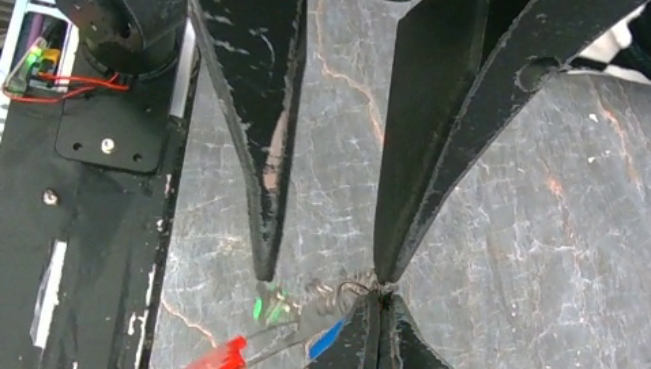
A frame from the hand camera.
Depth reading at the spot at (298,277)?
A. 45.9in
B. 28.8in
C. 18.0in
Answer:
C
In terms of depth, which comes first from the camera: the spot at (511,209) or the spot at (189,221)?
A. the spot at (511,209)
B. the spot at (189,221)
Answer:
B
Length of the straight line joining the spot at (248,245) and the spot at (511,209)?
A. 17.0in
B. 55.3in
C. 30.6in
D. 9.4in
Answer:
D
In three-dimensional space, how far apart are the spot at (189,221) and the spot at (298,277)?
A. 3.6in
B. 2.0in
Answer:
A
Where along the depth axis is the spot at (248,245), counting from the camera?
A. 39.0in
B. 17.9in
C. 8.2in
D. 84.7in
Answer:
B
Need depth of the spot at (435,361) from the camera.
A. 17.6in
B. 1.7in
C. 8.1in
D. 3.7in
Answer:
D
I want to know how far the spot at (102,301) is from the spot at (313,287).
A. 25.0in
B. 51.4in
C. 12.1in
D. 5.9in
Answer:
D
How far away does the spot at (313,287) sit from the point where this was shot?
A. 18.0in
B. 12.2in
Answer:
A
